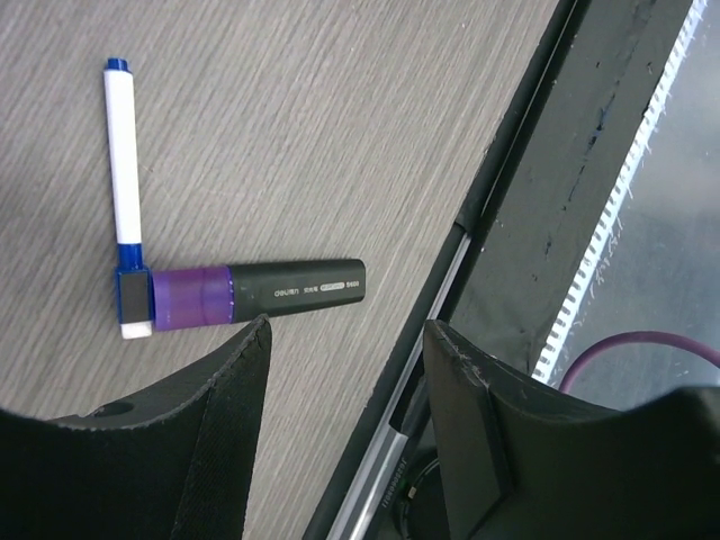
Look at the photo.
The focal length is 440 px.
<question>how far away is the blue cap located at (129, 258) from the black rail located at (529, 259)
[mm] No need to be exact. Just the number.</question>
<answer>257</answer>
<question>Checking: how far is the blue cap located at (129, 258) from my camera right now? [mm] No need to be exact. Just the number.</question>
<answer>180</answer>
<question>In this picture, how far from the camera is the black rail located at (529, 259)? [mm] No need to be exact. Just the number.</question>
<answer>319</answer>
